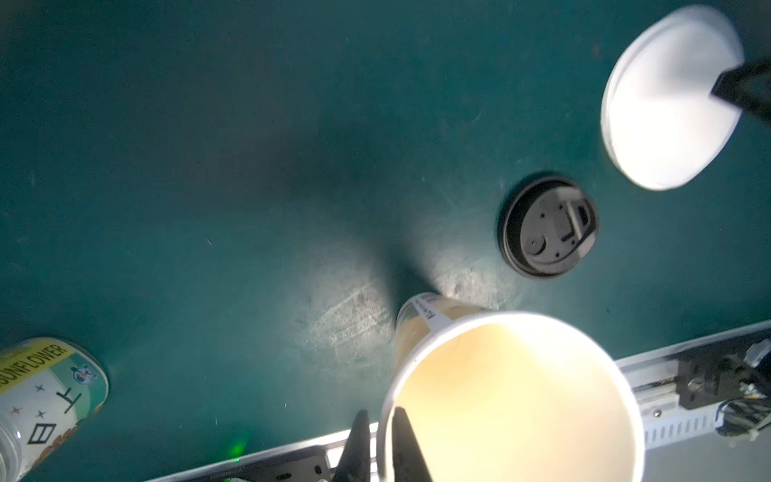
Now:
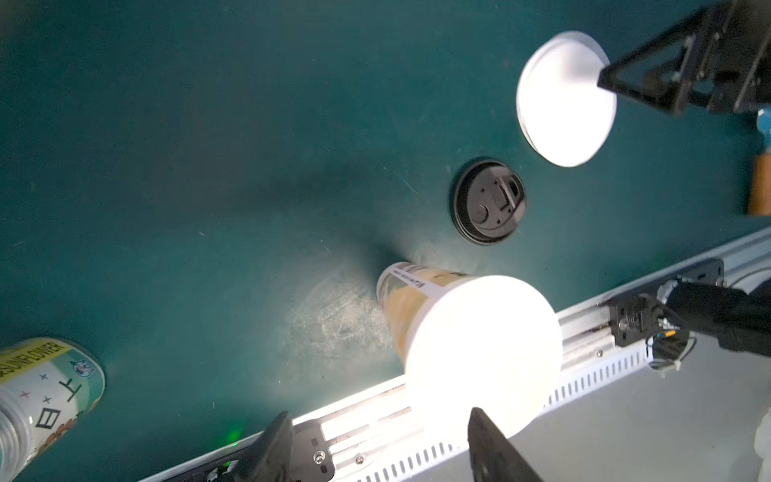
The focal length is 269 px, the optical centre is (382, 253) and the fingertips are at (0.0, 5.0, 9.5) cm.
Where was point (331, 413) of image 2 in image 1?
[338, 441]
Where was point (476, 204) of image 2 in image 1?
[532, 231]
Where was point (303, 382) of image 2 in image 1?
[310, 408]
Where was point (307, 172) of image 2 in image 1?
[331, 175]
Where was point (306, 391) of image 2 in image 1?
[314, 417]
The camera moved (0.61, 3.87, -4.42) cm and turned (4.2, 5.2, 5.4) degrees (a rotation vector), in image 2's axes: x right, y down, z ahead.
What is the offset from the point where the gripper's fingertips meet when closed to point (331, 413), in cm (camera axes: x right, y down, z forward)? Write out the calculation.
In image 1: (338, 441)
Lens distortion: small
With the camera's turn undone = (338, 441) rotated by (-4.2, -5.2, -5.4) degrees = (330, 480)
Shift in y = 480 - 413 = 67 px
Pixels from centre = 480 - 253 = 227 px
Depth = (focal length × move down - pixels from centre × move ahead) / shift = (269 × 3.87 - 227 × (-4.42)) / 67 = (1041.03 - (-1003.34)) / 67 = 2044.37 / 67 = 30.5 cm
Right of the camera ≈ -5.7 cm
Down from the camera ≈ 16.9 cm
Offset = (right, down, depth) - fingertips = (-5.7, 16.9, 30.5) - (0.0, 5.0, 9.5) = (-5.7, 11.9, 21.0) cm
Would closing now pinch that exact spot? no
